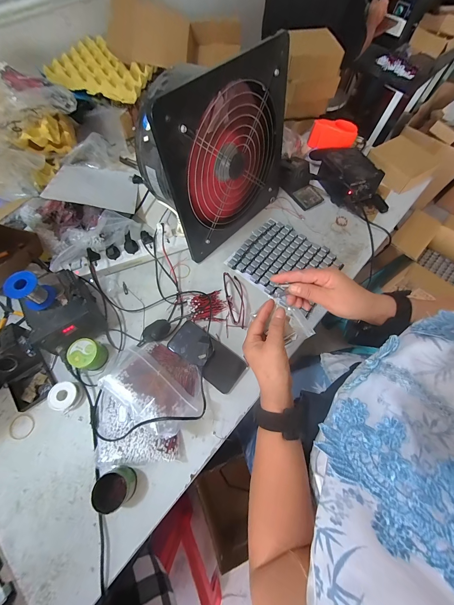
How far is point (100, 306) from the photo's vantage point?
0.57 metres

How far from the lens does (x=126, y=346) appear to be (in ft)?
1.76

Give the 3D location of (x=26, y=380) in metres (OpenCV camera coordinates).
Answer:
(-0.411, 0.160, 0.500)

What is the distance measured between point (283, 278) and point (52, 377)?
510mm

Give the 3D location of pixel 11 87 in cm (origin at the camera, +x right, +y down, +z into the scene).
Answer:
(-59.7, -59.6, 67.5)

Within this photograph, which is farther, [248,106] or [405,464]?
[248,106]

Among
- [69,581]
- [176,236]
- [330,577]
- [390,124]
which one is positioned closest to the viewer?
[330,577]

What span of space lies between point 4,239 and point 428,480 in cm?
82.9

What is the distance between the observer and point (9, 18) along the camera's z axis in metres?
0.69

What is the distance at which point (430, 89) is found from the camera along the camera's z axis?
1.45 metres

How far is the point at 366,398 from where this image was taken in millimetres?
210

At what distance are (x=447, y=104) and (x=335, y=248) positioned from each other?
1.92 meters

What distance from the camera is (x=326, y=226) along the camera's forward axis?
0.70 metres

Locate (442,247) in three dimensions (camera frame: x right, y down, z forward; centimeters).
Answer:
(80.2, -20.6, 90.8)

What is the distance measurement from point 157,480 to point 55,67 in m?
1.14

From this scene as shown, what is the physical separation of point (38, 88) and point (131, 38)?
299mm

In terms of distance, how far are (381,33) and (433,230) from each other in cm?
97.1

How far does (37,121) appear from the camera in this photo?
65.3 cm

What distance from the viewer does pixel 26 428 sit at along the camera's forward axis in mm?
472

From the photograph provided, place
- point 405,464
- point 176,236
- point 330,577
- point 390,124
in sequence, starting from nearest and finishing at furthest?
point 330,577 < point 405,464 < point 176,236 < point 390,124

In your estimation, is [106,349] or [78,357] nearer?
[78,357]

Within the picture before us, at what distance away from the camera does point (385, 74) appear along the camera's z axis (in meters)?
1.18

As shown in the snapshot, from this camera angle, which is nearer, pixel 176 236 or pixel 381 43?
pixel 176 236
